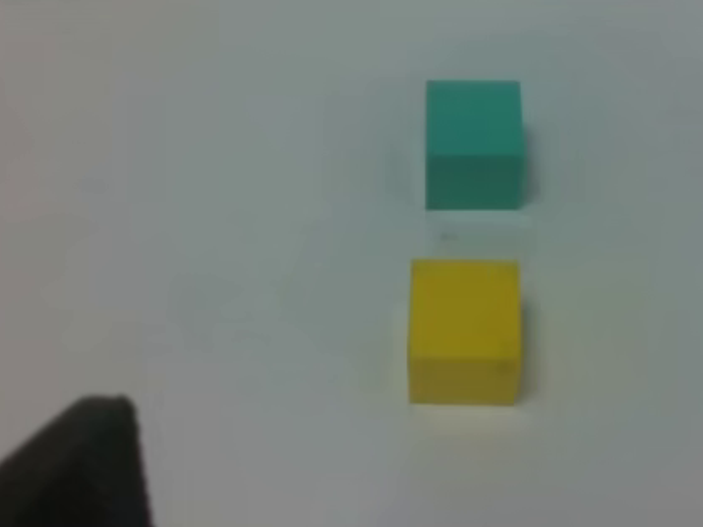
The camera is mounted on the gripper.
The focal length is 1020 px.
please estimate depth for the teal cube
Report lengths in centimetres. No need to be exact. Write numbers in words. forty-one centimetres
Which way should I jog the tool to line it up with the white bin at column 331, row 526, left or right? no white bin in view
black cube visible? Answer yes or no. no
